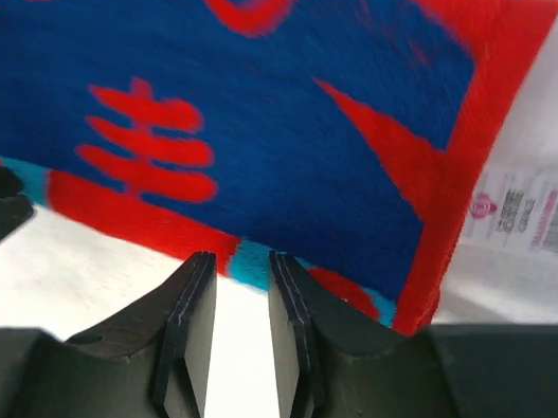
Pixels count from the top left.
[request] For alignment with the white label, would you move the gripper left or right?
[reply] Right
